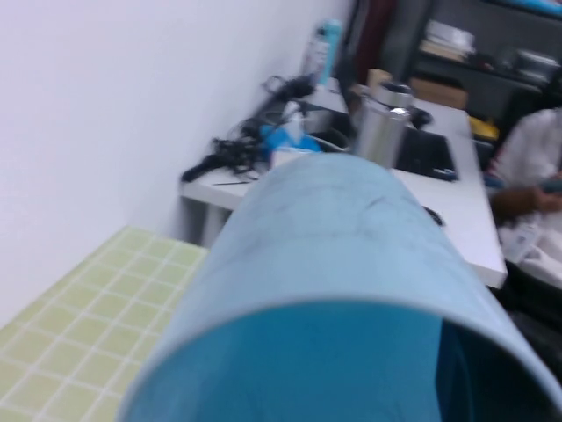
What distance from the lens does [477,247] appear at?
821 millimetres

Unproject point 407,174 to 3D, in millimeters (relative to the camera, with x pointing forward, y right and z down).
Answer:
(1020, 238, -78)

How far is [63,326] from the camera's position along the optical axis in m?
0.561

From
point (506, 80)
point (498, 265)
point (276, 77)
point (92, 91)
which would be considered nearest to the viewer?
point (92, 91)

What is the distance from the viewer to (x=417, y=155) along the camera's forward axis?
112.0 centimetres

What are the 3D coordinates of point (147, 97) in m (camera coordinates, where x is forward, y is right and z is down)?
(0.642, -0.162, -0.141)

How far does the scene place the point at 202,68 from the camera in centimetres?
75.5

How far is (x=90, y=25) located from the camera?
1.658 feet

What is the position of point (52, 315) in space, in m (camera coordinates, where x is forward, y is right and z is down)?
(0.571, -0.245, 0.106)

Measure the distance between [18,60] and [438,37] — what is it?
1738 mm

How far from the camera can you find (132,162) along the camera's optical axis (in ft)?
2.163

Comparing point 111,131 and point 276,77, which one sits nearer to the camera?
point 111,131

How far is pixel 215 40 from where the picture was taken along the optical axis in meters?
0.769

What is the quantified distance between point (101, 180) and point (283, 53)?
1.907 ft

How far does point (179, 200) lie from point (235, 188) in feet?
0.292

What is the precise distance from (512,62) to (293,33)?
3.809 ft

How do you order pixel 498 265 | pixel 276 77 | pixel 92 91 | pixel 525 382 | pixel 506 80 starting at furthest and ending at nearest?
pixel 506 80 > pixel 276 77 > pixel 498 265 > pixel 92 91 > pixel 525 382

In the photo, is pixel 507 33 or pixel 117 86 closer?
pixel 117 86

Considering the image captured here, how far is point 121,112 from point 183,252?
0.208 metres

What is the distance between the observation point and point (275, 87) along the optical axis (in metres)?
1.091

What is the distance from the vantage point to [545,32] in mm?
1965

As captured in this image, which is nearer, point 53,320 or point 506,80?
point 53,320

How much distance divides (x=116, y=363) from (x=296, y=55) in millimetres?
821
